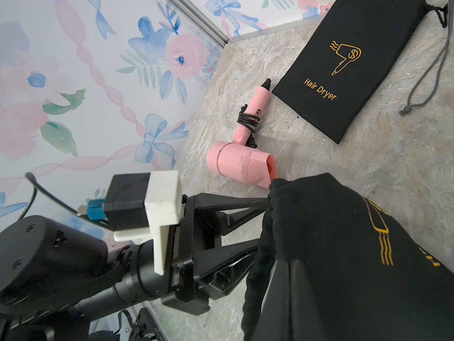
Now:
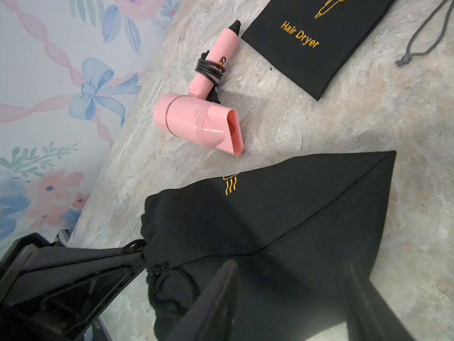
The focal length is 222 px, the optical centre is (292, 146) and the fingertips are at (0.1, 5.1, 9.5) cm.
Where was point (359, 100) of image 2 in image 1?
[372, 143]
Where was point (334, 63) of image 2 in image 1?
[349, 113]
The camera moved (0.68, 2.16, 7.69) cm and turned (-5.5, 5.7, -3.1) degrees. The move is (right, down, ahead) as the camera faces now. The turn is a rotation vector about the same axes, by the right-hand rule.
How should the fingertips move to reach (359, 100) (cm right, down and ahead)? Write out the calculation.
Same point in image 1: (372, 143)
Lens distortion: small, but non-square pixels can throw off triangulation
Depth by eye ~ 28.4 cm
Right of the camera ~ 8.5 cm
Down from the camera ~ -5.5 cm
Offset = (right, down, depth) - fingertips = (8.5, -5.5, 28.4) - (0.1, 5.1, 9.5) = (8.4, -10.6, 18.9) cm
Would the fingertips close on that exact spot? no
